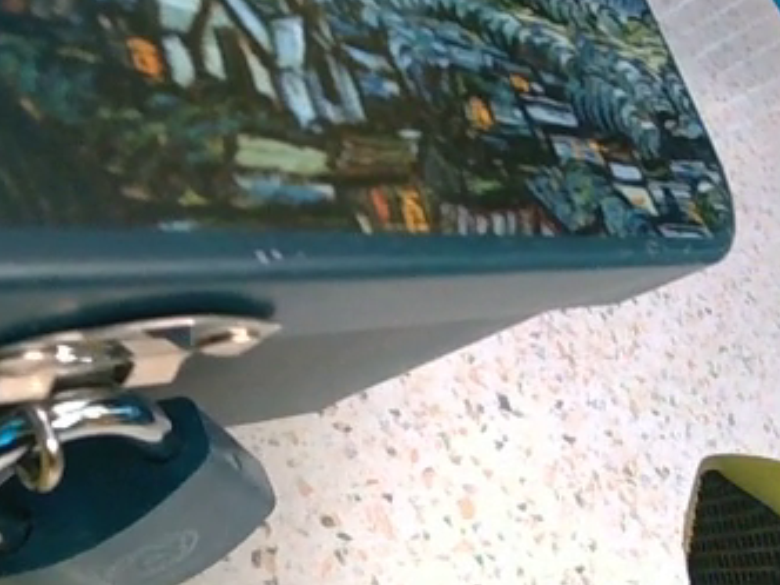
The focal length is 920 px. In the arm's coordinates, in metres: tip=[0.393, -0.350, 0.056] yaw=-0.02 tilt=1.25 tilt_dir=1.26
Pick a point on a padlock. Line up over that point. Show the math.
Padlock: at (137, 518)
Going straight down, the gripper lands at: (122, 579)
Offset right in the image ≈ -0.018 m
Offset up in the image ≈ -0.004 m
Image right, in the arm's axes = (cos(yaw), sin(yaw)) = (cos(-0.02), sin(-0.02)) = (1.000, -0.020)
Image up, in the arm's axes = (-sin(yaw), cos(yaw)) = (0.020, 1.000)
Move = offset right × image right + offset up × image up = -0.018 × (1.000, -0.020) + (-0.004) × (0.020, 1.000) = (-0.018, -0.004) m
New position = tip + move = (0.393, -0.350) + (-0.018, -0.004) = (0.375, -0.354) m
Length of the move = √((-0.018)² + (-0.004)²) = 0.018 m
Lined up before moving (within 0.02 m)? 0.018 < 0.02, so yes
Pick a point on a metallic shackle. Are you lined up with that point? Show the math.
Metallic shackle: at (27, 438)
Going straight down, the gripper lands at: (122, 579)
Offset right in the image ≈ -0.035 m
Offset up in the image ≈ -0.005 m (measured in the arm's xy plane; from this camera angle, the point appears above the landing spot)
Image right, in the arm's axes = (cos(yaw), sin(yaw)) = (cos(-0.02), sin(-0.02)) = (1.000, -0.020)
Image up, in the arm's axes = (-sin(yaw), cos(yaw)) = (0.020, 1.000)
Move = offset right × image right + offset up × image up = -0.035 × (1.000, -0.020) + (-0.005) × (0.020, 1.000) = (-0.035, -0.004) m
New position = tip + move = (0.393, -0.350) + (-0.035, -0.004) = (0.358, -0.354) m
Length of the move = √((-0.035)² + (-0.004)²) = 0.035 m
Lined up (within 0.02 m)? 0.035 ≥ 0.02, so no
